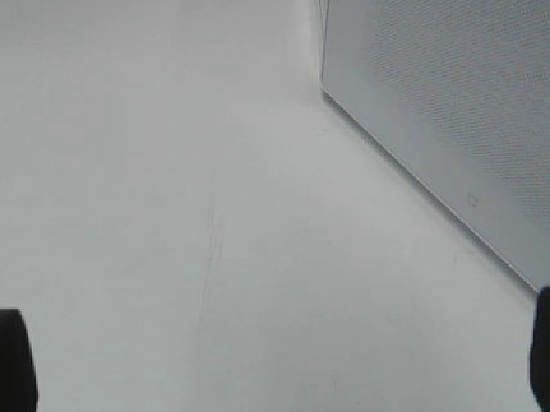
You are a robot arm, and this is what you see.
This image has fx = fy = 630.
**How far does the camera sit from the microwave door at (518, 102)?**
14.1 inches

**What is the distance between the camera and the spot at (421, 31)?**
15.8 inches

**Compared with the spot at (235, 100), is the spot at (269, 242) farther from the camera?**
no

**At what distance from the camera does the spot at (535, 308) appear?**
16.5 inches

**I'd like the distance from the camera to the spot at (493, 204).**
16.4 inches

